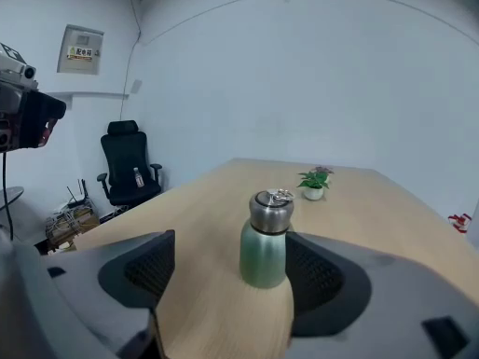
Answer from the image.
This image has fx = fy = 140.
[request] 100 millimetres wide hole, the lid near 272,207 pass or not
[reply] yes
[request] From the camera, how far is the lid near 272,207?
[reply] 0.150 metres
